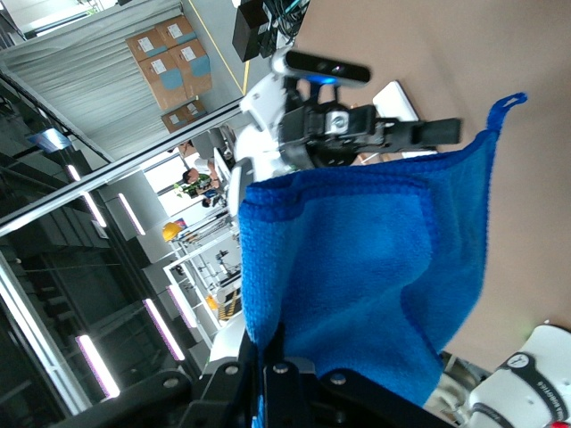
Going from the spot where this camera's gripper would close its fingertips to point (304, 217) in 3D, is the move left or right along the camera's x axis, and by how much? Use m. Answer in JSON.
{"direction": "right", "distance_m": 0.018}

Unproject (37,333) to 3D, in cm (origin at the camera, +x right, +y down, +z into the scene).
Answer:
(-78.3, 36.8, 106.8)

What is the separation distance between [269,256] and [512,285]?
815mm

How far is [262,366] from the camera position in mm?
131

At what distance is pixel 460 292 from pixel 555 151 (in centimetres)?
48.9

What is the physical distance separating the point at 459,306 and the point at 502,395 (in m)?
0.614

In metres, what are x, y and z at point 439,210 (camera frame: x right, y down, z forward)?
(0.072, -0.002, 0.164)

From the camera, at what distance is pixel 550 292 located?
0.672 metres

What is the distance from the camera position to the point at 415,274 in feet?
0.538

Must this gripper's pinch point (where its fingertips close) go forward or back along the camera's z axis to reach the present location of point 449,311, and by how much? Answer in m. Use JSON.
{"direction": "forward", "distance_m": 0.024}

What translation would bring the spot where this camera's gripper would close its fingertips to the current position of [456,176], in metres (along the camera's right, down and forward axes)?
(0.094, -0.079, 0.005)

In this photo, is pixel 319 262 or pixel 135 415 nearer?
pixel 135 415

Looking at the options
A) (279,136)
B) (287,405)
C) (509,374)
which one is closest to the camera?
(287,405)

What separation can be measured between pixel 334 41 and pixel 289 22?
160 millimetres

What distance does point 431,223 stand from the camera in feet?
0.517

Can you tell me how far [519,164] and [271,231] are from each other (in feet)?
2.051

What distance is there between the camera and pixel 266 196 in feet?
0.428

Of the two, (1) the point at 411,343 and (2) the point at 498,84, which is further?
(2) the point at 498,84

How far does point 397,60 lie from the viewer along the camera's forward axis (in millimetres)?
727

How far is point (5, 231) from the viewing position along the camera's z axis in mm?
1136

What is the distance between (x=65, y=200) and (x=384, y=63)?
1084 mm

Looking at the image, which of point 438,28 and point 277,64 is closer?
point 277,64

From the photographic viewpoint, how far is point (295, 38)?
105.8 centimetres

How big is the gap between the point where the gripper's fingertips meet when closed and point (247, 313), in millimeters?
33

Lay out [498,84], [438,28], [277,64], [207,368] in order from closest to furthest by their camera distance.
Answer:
[207,368] < [277,64] < [498,84] < [438,28]

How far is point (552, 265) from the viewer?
0.635m

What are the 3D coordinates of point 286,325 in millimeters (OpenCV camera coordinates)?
(0, 49, 153)
